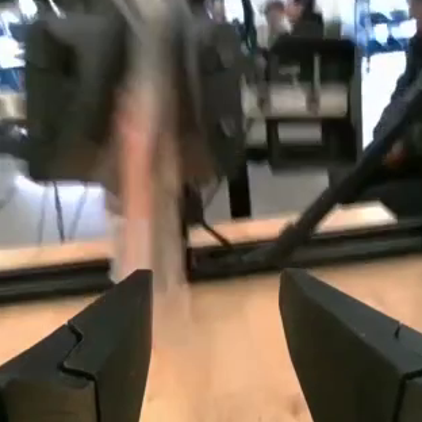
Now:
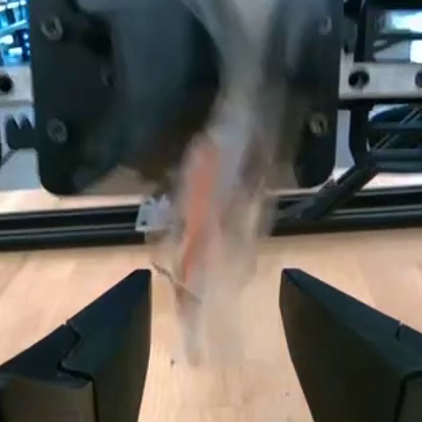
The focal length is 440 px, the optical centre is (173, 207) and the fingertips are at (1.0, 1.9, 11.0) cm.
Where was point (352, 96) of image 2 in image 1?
[261, 115]
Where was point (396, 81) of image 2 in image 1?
[293, 106]
